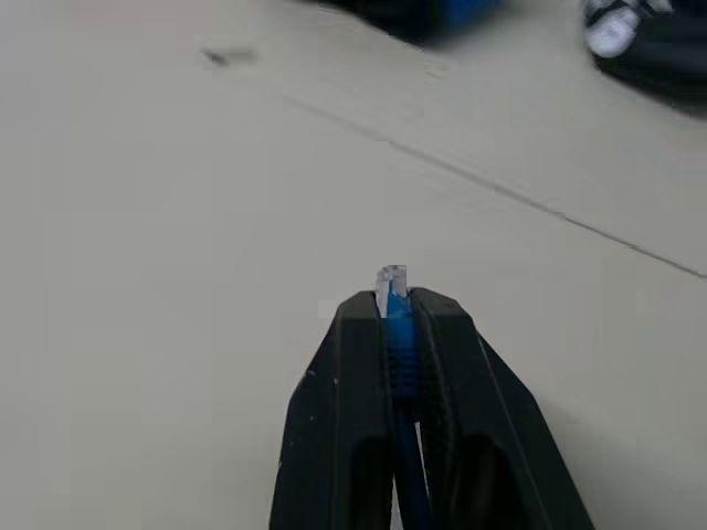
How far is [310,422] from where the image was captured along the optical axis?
6.1cm

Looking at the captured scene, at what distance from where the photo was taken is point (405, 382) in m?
0.077

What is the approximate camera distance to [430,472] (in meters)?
0.069

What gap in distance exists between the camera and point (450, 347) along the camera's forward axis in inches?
2.73

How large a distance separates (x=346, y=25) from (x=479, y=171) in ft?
0.509

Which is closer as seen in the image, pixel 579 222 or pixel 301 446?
pixel 301 446

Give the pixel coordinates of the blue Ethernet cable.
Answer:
[400, 343]

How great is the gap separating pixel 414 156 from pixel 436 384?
14.9 centimetres

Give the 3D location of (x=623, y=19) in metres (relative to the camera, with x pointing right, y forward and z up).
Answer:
(0.158, 0.246, 0.140)

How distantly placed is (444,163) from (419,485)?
15.4 centimetres

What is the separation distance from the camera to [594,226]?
0.176m

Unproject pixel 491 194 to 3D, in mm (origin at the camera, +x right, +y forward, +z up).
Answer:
(61, 185, 30)

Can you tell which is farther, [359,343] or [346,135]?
[346,135]

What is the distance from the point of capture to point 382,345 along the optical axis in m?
0.071

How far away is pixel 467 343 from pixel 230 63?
0.778 ft

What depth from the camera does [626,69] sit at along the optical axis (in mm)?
247

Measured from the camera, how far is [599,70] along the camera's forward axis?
258 mm
